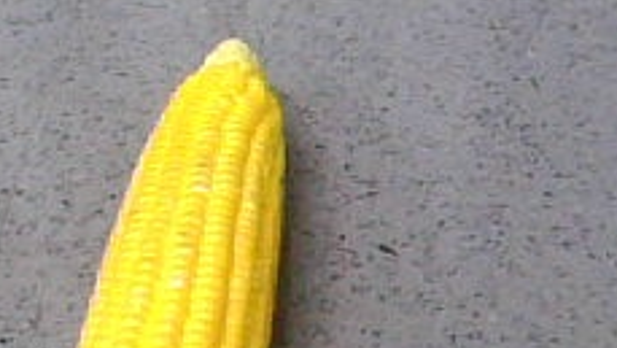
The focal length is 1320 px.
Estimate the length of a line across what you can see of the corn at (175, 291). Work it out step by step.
Actual size ≈ 4.6 cm
Edges: (100, 272), (270, 315)
Size in pixels = √((270 − 100)² + (315 − 272)²) = 175 px
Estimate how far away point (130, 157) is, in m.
0.453
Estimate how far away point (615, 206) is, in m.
0.422
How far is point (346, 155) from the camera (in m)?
0.449
